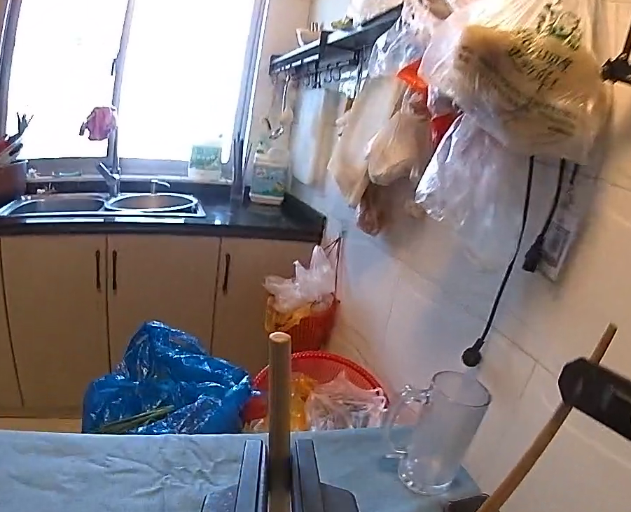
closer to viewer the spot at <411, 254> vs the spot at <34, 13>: the spot at <411, 254>
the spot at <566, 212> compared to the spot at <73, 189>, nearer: the spot at <566, 212>
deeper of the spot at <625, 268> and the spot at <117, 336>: the spot at <117, 336>
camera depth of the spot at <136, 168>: 1.8 m
